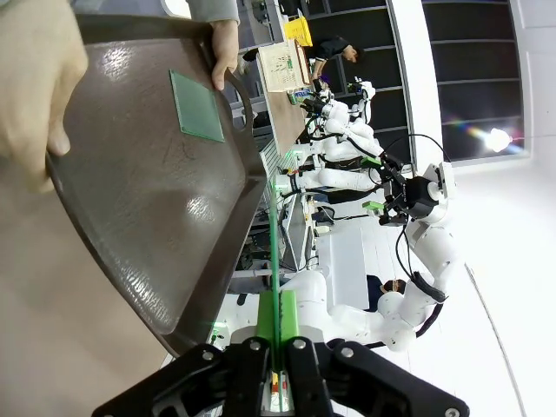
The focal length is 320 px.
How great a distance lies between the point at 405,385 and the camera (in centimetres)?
8.5

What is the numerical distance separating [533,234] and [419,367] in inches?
96.21

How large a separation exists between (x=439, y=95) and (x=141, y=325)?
5.240 meters

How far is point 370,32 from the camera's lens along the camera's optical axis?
4311mm

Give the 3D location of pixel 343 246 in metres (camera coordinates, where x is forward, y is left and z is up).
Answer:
(2.406, -0.505, -0.260)

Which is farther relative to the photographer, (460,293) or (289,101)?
(460,293)

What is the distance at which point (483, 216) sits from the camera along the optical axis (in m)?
3.757

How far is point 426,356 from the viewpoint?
2.655m

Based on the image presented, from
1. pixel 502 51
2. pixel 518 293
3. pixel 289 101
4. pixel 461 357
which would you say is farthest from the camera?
pixel 502 51

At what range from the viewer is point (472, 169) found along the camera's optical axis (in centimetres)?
457.3

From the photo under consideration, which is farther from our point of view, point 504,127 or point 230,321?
point 504,127

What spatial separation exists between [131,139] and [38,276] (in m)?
0.237

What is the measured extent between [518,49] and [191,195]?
5.923m

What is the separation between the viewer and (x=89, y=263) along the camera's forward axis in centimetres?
41.7

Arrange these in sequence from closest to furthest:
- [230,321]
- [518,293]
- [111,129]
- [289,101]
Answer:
[111,129], [230,321], [289,101], [518,293]

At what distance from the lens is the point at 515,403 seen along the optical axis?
6.141 ft

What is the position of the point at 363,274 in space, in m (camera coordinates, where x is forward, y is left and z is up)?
(2.253, -0.632, -0.462)

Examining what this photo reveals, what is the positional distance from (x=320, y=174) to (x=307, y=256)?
797mm

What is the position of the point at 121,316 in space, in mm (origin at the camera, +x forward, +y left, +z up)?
(465, 267, -176)

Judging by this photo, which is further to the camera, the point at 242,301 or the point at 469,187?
the point at 469,187

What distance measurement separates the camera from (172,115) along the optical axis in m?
0.356

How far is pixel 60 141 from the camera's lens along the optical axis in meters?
0.175

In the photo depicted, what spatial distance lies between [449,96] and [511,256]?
2.721 metres
